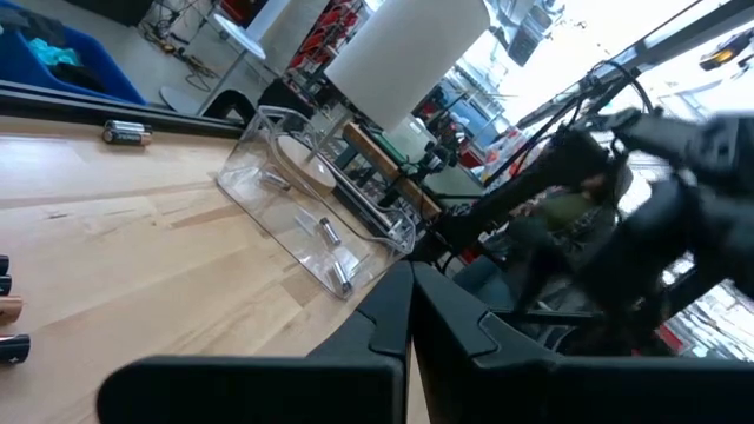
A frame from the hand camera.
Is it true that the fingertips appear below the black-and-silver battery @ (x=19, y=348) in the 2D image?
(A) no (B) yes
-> A
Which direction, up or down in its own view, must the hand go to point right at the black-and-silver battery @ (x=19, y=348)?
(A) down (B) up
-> A
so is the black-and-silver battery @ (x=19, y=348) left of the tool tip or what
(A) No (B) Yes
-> B
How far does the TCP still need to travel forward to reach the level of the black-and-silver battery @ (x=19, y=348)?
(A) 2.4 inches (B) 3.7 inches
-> A
